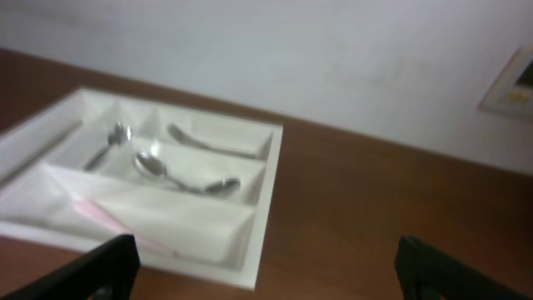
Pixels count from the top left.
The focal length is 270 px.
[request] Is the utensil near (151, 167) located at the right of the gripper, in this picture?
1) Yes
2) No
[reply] 2) No
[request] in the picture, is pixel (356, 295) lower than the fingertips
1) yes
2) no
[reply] 1) yes
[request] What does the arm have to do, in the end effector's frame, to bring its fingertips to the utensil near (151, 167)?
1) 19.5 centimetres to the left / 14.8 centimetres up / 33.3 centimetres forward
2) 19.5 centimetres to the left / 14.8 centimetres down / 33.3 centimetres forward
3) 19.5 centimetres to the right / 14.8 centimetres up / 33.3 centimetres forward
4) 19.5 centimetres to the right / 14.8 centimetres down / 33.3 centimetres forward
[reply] 2) 19.5 centimetres to the left / 14.8 centimetres down / 33.3 centimetres forward
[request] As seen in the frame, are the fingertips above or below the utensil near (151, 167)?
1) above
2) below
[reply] 2) below
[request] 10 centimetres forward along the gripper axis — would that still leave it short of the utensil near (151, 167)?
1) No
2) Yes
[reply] 2) Yes
